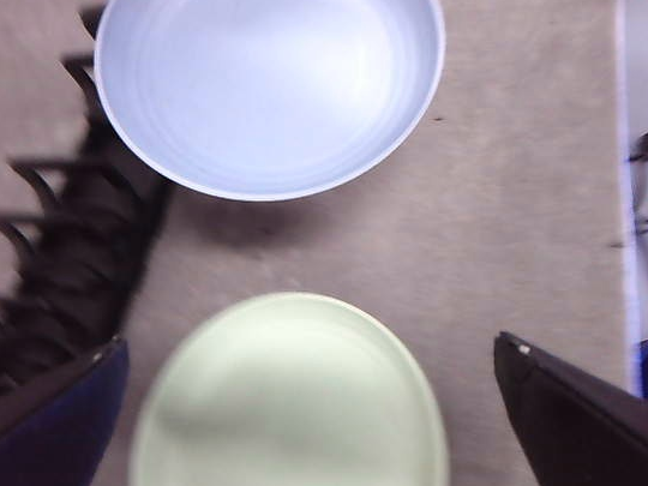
Looking through the camera, point [160, 315] is about 43.2 cm away.
Looking through the camera, point [565, 147] is about 39.0 cm away.
Looking through the camera, point [67, 244] is about 46.6 cm away.
